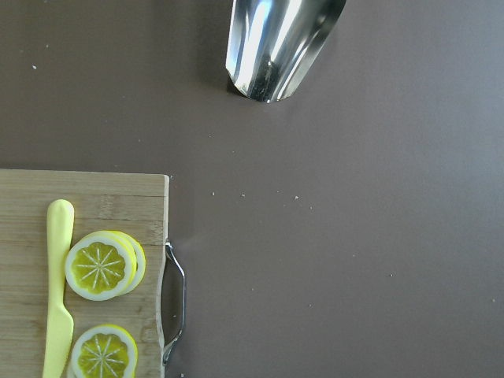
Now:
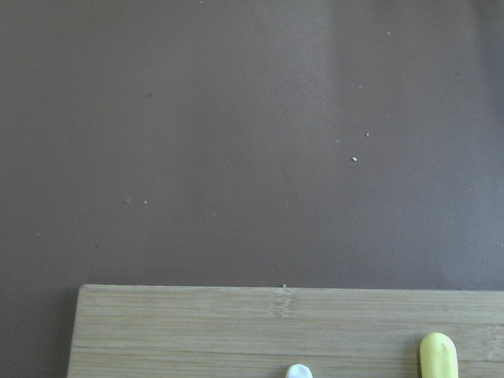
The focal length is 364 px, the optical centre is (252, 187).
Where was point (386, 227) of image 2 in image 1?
[54, 124]
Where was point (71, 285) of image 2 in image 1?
out of view
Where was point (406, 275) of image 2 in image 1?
[65, 160]
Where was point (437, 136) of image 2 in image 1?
[104, 51]
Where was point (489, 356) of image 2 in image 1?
[100, 215]
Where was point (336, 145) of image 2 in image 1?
[21, 54]
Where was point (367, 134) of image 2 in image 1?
[47, 46]
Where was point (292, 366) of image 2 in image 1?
out of view
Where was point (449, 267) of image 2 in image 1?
[97, 155]
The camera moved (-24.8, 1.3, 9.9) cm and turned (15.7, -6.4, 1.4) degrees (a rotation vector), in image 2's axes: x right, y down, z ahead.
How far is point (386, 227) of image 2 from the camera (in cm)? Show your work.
Match in image 1: (54, 124)
Lens distortion: small
With the camera's turn undone = (54, 124) rotated by (-15.7, 6.4, -1.4) degrees = (105, 229)
Parallax in x = 105 − 386 = -281 px
Pixels from centre = 105 − 252 = -147 px
Depth = (focal length × move right − pixels from centre × move ahead) / parallax = (364 × (-24.8) − (-147) × 9.9) / (-281) = (-9027.2 − (-1455.3)) / (-281) = -7571.9 / (-281) = 26.9 cm
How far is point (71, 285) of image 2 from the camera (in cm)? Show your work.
Match in image 1: out of view, so can't triangulate
Depth by eye ≈ 27.4 cm
